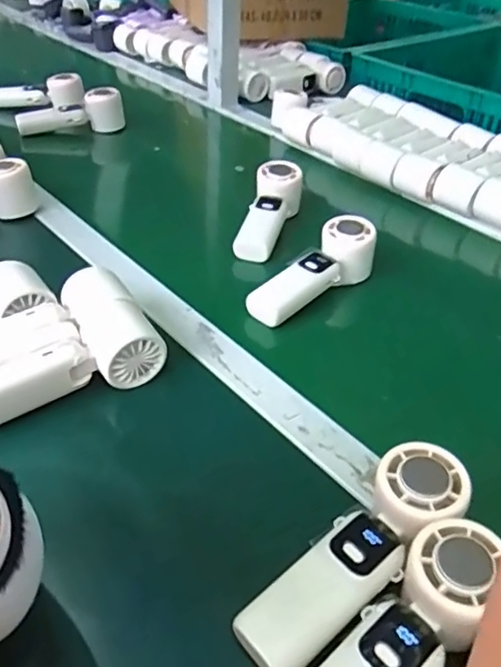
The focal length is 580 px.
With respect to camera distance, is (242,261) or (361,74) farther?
(361,74)

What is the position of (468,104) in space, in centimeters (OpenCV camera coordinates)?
(40.9, -42.8, 108.9)

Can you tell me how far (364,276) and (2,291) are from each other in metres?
0.360

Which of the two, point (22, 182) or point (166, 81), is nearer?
point (22, 182)

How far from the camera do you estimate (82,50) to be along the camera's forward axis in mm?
1428

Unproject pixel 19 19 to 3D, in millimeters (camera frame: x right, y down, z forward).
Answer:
(-619, -844, 1577)

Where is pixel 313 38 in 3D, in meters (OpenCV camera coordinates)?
(0.140, -0.650, 1.288)

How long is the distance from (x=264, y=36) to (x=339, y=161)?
1.785 ft

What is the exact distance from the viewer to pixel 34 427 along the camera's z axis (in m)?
0.452

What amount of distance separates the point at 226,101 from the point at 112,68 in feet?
1.608

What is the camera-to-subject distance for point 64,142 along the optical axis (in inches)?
37.90

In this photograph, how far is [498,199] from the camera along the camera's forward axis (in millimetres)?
731

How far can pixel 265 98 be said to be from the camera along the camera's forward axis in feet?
3.611

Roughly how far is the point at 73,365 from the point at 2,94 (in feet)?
2.536

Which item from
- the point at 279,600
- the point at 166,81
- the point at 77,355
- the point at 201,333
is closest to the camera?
the point at 279,600

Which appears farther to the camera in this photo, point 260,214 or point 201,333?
point 260,214

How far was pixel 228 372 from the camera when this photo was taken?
1.655ft

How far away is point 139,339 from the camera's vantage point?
0.458 meters

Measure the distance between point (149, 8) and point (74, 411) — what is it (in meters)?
1.320

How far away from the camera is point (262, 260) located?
0.655 m

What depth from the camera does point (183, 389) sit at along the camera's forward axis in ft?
1.610

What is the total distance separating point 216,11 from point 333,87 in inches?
12.05

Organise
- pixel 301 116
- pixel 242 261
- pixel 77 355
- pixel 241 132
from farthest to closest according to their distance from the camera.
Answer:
pixel 241 132, pixel 301 116, pixel 242 261, pixel 77 355
